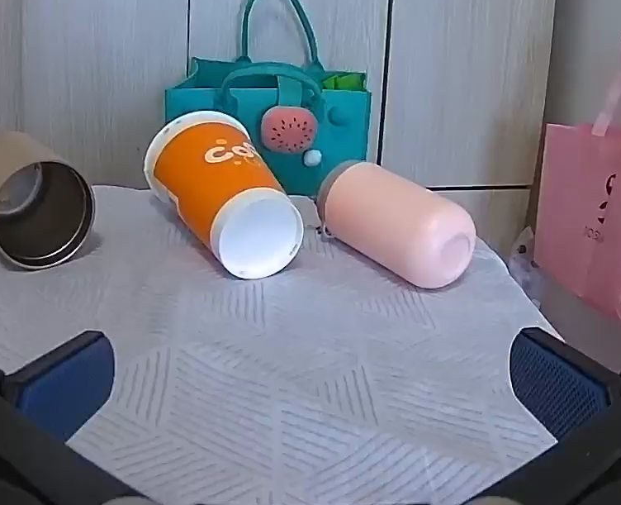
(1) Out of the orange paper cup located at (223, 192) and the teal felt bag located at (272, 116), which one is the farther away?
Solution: The teal felt bag.
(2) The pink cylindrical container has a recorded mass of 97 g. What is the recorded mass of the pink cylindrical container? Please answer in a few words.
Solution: 97 g
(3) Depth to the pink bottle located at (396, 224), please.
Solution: About 402 mm.
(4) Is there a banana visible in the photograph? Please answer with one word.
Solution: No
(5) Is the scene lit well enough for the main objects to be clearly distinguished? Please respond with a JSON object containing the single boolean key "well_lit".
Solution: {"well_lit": true}
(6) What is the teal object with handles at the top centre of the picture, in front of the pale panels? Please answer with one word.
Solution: Bag
